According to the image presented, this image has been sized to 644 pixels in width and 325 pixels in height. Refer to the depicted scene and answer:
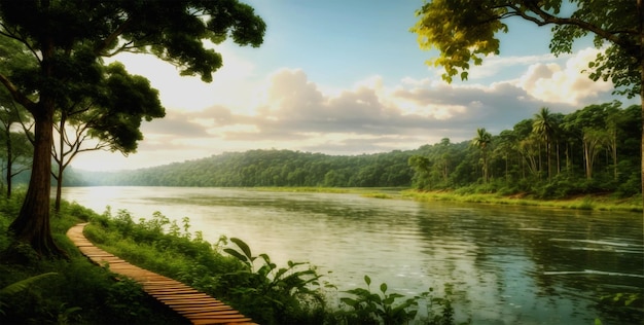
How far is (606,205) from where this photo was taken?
5581 centimetres

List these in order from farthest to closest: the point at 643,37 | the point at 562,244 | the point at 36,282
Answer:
1. the point at 562,244
2. the point at 36,282
3. the point at 643,37

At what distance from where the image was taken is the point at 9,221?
50.8 ft

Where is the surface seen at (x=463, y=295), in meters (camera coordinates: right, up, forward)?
(4.82, -4.54, 14.30)

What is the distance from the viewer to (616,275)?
17.6m

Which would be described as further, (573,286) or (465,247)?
(465,247)

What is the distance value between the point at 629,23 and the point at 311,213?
4477 centimetres

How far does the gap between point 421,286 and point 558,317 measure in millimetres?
4790

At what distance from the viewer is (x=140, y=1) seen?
35.6ft

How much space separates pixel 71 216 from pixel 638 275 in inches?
1066

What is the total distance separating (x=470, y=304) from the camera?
13.2 metres

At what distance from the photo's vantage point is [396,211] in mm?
55188

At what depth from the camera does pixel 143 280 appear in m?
9.84

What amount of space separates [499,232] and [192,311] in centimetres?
2883

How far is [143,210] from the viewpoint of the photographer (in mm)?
50781

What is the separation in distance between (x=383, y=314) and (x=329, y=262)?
34.5ft

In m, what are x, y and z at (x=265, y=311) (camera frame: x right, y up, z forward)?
(-1.23, -3.27, 9.23)

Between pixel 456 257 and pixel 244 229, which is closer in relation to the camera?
pixel 456 257

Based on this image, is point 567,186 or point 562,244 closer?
point 562,244

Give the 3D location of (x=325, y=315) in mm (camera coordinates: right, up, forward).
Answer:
(83, -3510, 9633)

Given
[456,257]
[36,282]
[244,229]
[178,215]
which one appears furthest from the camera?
[178,215]

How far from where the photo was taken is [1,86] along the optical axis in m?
21.8

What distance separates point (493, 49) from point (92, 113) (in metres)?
22.9
